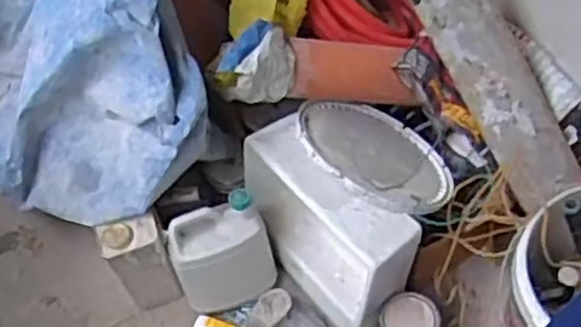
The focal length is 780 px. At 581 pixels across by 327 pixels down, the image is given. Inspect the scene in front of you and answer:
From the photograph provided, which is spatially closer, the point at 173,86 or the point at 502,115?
the point at 173,86

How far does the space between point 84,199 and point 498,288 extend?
2.524 feet

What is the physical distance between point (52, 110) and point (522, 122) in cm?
83.5

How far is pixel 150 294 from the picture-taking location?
1484 millimetres

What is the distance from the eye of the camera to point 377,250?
1.271 meters

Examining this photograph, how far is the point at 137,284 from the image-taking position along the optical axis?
1.470 meters

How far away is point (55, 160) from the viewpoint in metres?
1.362

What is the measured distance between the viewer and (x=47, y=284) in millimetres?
1550

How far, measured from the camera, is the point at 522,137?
1.439 metres

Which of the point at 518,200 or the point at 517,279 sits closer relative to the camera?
the point at 517,279

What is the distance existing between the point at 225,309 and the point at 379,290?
0.305 metres

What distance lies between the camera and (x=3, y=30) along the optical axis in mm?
1572

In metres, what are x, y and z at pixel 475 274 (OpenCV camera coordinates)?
(0.358, 0.215, 1.512)

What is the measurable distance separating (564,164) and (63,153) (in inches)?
35.65

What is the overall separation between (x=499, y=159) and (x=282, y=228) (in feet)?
1.389

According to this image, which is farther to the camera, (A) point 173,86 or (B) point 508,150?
(B) point 508,150

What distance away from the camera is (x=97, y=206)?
1.343m

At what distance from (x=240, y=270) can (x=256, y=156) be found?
210 millimetres

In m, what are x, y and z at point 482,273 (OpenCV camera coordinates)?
(0.372, 0.213, 1.510)

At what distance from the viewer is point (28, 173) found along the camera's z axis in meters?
1.389

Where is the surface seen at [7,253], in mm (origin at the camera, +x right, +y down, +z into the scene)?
(-581, 185, 1583)
